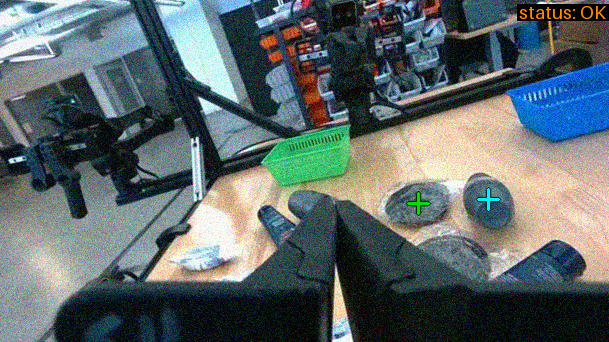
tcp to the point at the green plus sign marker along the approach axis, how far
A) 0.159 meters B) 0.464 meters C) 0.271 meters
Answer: C) 0.271 meters
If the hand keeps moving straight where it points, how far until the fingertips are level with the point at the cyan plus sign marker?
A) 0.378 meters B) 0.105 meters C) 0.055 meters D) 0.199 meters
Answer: D) 0.199 meters
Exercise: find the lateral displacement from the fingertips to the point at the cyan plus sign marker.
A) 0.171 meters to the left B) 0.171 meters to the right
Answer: B) 0.171 meters to the right
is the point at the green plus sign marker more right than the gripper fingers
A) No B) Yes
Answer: B) Yes
